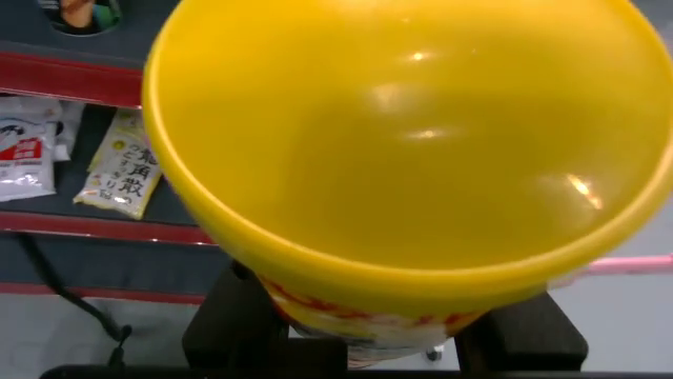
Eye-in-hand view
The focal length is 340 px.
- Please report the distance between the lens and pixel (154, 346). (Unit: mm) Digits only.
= 1024
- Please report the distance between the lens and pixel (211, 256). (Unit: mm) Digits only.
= 1053
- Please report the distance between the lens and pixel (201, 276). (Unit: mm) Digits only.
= 1035
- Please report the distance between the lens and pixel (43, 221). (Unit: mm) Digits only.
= 678
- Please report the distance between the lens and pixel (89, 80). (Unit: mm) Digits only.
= 345
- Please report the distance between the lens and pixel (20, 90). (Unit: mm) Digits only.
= 347
